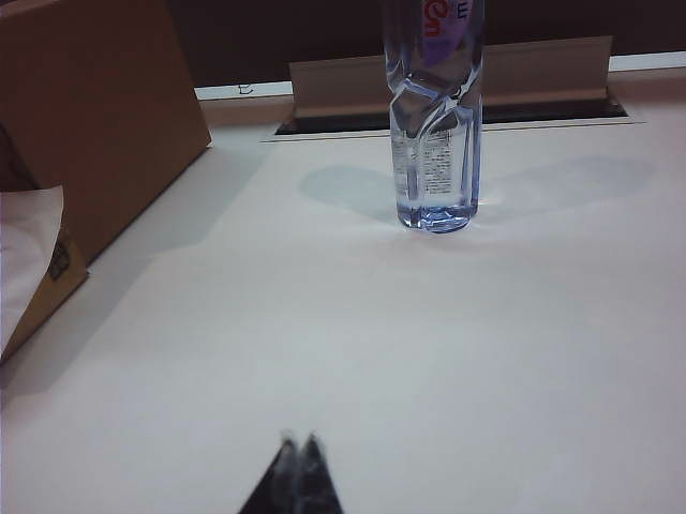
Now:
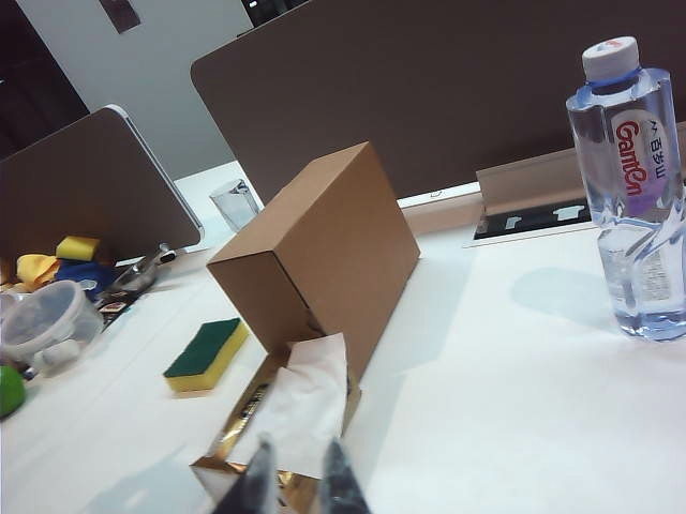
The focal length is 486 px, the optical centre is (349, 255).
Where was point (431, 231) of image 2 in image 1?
[230, 124]
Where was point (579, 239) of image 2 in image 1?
[380, 143]
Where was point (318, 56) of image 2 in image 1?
out of view
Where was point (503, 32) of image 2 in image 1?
out of view
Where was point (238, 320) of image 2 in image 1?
out of view
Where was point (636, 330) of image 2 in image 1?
[414, 223]
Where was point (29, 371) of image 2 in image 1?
out of view
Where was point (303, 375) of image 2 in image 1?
out of view
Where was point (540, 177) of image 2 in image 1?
[355, 82]
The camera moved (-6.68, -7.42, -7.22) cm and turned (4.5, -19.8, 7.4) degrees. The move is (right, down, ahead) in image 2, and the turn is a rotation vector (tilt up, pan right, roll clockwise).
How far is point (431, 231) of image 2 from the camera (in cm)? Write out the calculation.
Match in image 1: (230, 124)
Lens distortion: small
Without the rotation = (230, 124) rotated by (-4.5, 19.8, -7.4) degrees = (388, 172)
Shift in y = 172 - 231 = -59 px
Pixels from centre = 172 - 255 = -83 px
Depth = (focal length · move down - pixels from centre · move ahead) / shift = (486 · (-7.42) - (-83) · (-7.22)) / (-59) = (-3606.12 - 599.26) / (-59) = -4205.38 / (-59) = 71.3 cm
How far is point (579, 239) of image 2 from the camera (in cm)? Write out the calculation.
Match in image 1: (380, 143)
Lens distortion: small
Without the rotation = (380, 143) rotated by (-4.5, 19.8, -7.4) degrees = (543, 161)
Shift in y = 161 - 239 = -78 px
Pixels from centre = 161 - 255 = -94 px
Depth = (focal length · move down - pixels from centre · move ahead) / shift = (486 · (-7.42) - (-94) · (-7.22)) / (-78) = (-3606.12 - 678.68) / (-78) = -4284.8 / (-78) = 54.9 cm
